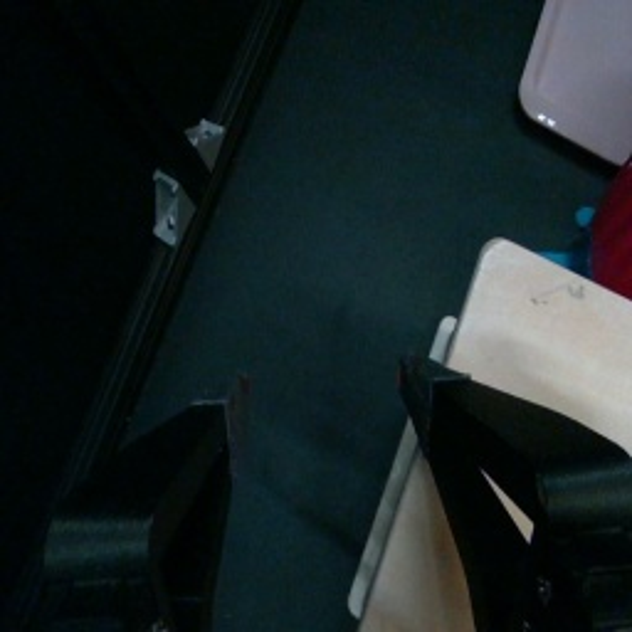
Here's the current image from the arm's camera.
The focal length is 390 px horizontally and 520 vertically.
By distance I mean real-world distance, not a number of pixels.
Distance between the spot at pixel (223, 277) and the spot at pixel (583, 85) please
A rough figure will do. Roughly 270 mm.
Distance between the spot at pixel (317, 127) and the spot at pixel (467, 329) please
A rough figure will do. Roughly 192 mm.
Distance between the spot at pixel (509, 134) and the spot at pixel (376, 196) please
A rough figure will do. Roughly 98 mm.
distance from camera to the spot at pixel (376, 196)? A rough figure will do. 276 mm, roughly.
